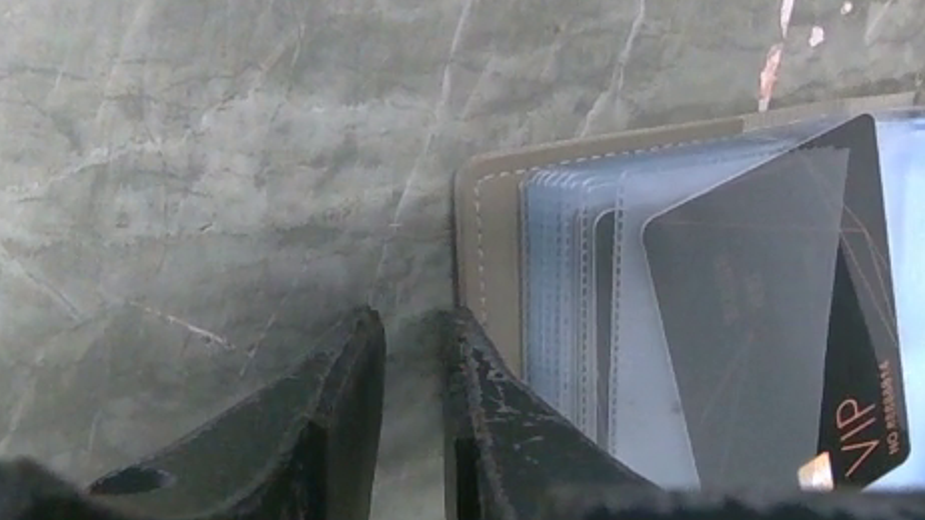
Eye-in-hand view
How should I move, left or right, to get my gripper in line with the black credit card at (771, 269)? Right for the black credit card at (771, 269).
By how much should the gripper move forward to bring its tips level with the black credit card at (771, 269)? Estimated 0.019 m.
